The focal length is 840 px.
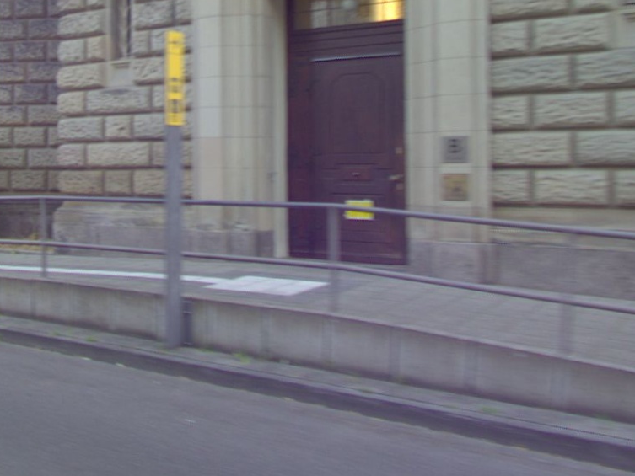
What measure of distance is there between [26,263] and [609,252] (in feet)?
20.7

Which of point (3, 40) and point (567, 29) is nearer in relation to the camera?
point (567, 29)

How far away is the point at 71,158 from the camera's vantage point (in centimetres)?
1288

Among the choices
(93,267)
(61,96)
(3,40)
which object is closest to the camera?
(93,267)

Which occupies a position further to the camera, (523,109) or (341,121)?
(341,121)

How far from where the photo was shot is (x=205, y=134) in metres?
9.71

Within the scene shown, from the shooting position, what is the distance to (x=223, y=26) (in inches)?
374

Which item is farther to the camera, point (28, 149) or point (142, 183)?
point (28, 149)

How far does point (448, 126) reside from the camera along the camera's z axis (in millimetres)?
8593

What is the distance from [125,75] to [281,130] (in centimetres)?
215

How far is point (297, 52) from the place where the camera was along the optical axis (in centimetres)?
1019

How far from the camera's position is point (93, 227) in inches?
417

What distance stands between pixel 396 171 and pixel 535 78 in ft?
6.38

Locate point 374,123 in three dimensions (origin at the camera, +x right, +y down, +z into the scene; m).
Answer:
(0.61, -1.26, 9.82)

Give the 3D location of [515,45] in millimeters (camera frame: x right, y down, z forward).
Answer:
(1814, -1775, 8426)

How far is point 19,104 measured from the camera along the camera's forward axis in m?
12.9

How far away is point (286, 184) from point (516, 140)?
2846 millimetres

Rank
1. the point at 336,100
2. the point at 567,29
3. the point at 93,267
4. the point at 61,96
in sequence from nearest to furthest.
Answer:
the point at 567,29, the point at 93,267, the point at 336,100, the point at 61,96

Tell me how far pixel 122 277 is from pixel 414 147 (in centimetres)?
324

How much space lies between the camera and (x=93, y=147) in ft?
34.6

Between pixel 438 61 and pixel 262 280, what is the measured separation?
107 inches

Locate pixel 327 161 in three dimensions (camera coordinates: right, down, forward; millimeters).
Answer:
(98, -875, 10077)

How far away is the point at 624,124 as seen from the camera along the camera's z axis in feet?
27.0
